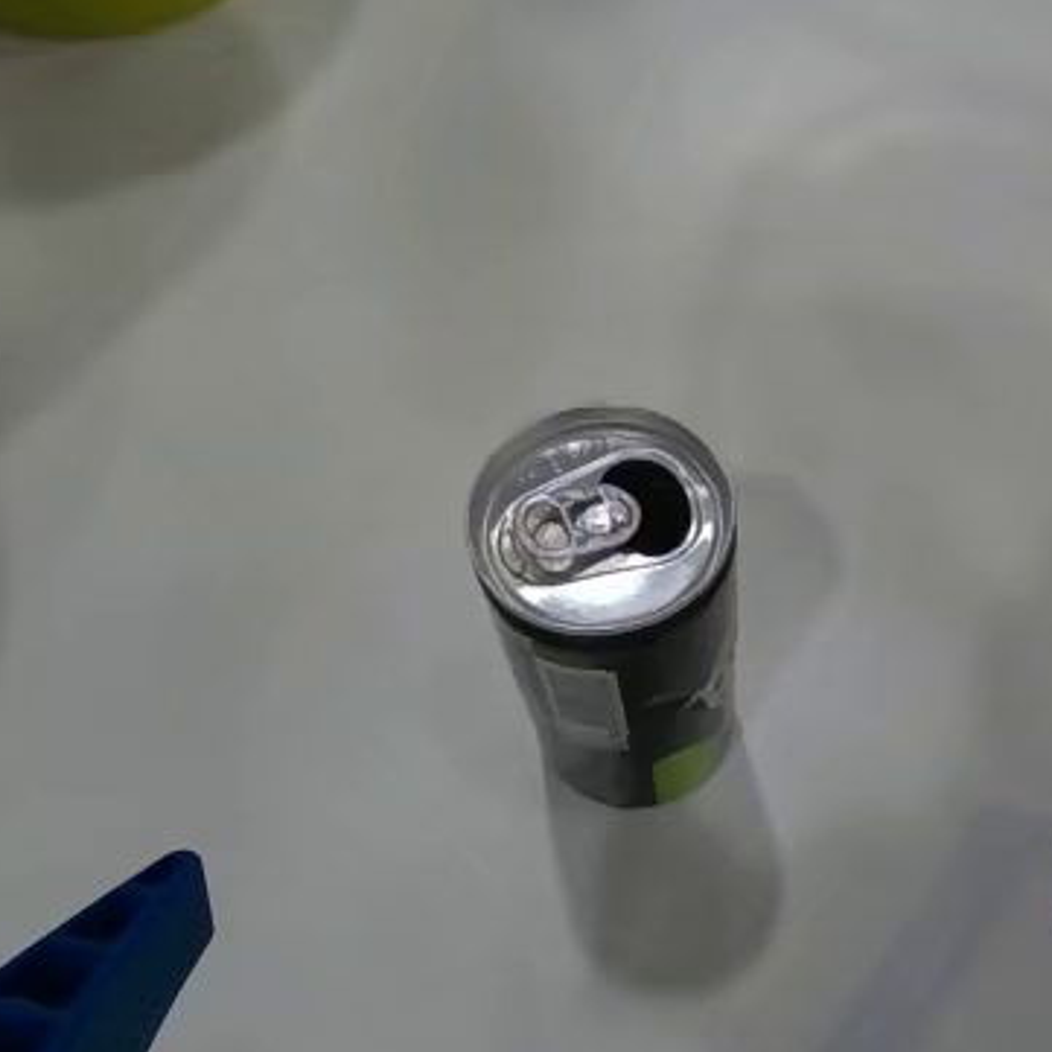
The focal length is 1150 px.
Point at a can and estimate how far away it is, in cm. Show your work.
Position in the image: (610, 569)
Endpoints: (491, 607), (732, 607)
Apparent size = 732 - 491 = 241 px
True size ≈ 4.9 cm
Depth = focal length · true size / apparent size = 1150 · 4.9 / 241 = 23.4 cm
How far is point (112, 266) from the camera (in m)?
0.41
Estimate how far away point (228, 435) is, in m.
0.37
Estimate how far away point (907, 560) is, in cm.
33.0
